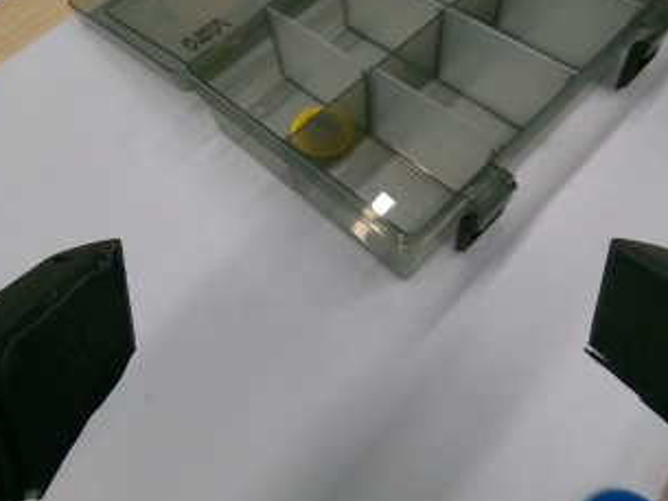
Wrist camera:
Input: Measured from the camera, is the spot at pixel 298,405 farther than the spot at pixel 97,92? Reply YES or NO.
Output: NO.
Input: Depth reading at the yellow disc near 323,127 (inches)? Roughly is fine. Spell it out.
Output: Eight inches.
Input: Please tell me the depth of the spot at pixel 325,429 as seen from the camera. Use inches. Roughly is fine. Spell it out.
Output: Seven inches.
